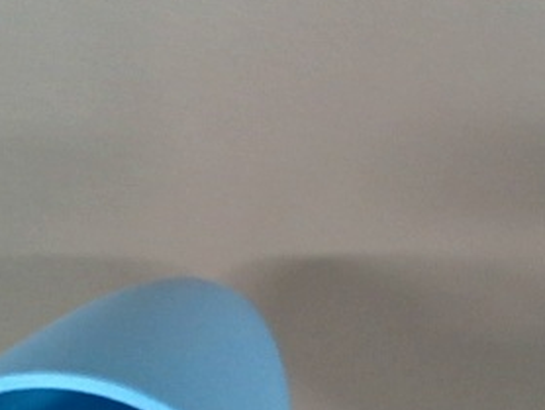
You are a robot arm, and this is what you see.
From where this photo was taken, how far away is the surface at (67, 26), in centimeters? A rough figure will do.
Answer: 27
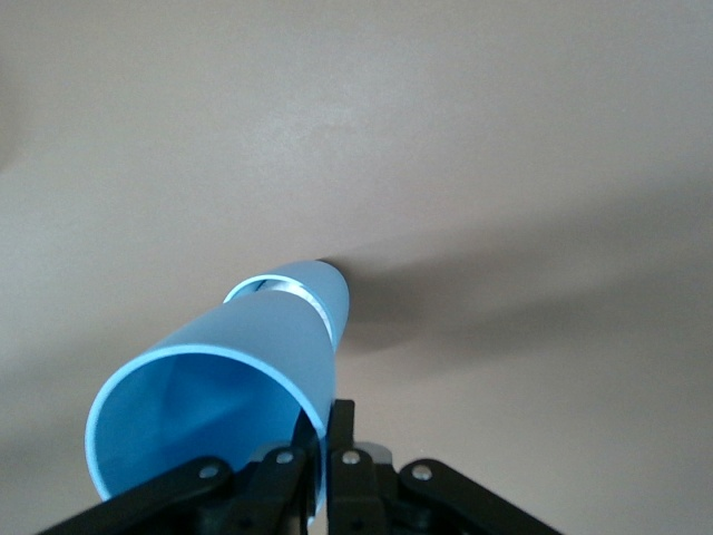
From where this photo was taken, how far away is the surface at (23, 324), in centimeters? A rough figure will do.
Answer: 44
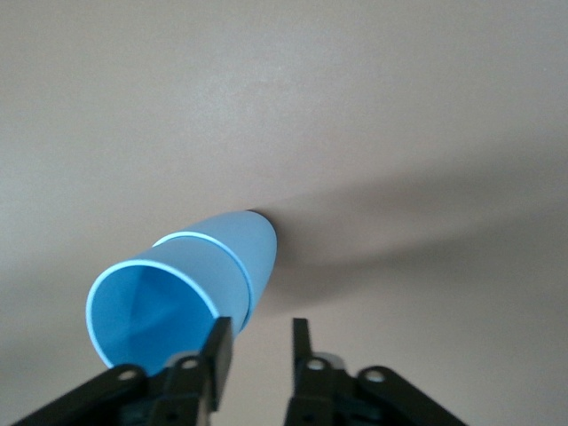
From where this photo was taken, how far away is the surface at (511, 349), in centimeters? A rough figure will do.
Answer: 30
